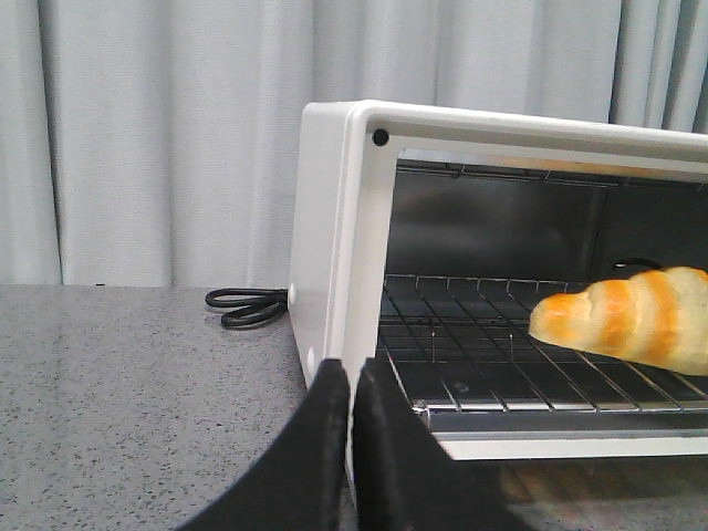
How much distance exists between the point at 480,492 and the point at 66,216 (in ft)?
1.876

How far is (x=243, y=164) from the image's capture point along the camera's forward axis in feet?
1.945

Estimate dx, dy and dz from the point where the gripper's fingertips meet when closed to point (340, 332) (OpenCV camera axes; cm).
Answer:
(-0.7, 1.1, 15.5)

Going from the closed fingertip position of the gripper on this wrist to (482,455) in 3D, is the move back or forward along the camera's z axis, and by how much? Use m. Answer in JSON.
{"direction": "forward", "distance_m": 0.156}

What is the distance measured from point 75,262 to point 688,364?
1.766 feet

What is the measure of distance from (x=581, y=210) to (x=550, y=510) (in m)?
0.308

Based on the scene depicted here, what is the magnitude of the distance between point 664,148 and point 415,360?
21.5 centimetres

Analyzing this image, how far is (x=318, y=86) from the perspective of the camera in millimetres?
602

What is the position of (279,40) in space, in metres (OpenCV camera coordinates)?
(-0.075, -0.203, 0.547)

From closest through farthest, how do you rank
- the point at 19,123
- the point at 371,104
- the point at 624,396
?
the point at 371,104
the point at 624,396
the point at 19,123

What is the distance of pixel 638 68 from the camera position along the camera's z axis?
66.8 cm

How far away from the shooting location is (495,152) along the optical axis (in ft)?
0.891

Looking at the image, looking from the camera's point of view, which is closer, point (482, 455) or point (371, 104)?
point (371, 104)

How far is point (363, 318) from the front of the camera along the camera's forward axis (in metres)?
0.275

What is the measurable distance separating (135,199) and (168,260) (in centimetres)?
7.5

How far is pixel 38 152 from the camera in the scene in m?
0.526

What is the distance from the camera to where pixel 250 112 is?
1.907ft

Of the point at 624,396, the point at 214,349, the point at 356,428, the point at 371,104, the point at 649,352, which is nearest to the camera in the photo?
the point at 356,428

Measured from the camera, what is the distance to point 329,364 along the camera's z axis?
0.106 m

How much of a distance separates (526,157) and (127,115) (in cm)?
41.3

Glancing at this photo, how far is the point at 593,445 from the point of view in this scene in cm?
28.5

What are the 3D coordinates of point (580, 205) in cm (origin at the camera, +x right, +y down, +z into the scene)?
(21.4, -3.6, 51.9)

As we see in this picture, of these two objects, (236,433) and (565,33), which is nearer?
(236,433)

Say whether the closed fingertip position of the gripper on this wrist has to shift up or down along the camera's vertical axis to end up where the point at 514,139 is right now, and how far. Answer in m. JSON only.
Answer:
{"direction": "up", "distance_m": 0.083}

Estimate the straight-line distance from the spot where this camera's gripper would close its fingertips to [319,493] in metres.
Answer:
0.050

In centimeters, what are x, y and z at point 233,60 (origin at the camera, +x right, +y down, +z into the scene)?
(-12.5, -19.0, 56.8)

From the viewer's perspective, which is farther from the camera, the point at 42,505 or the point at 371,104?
the point at 42,505
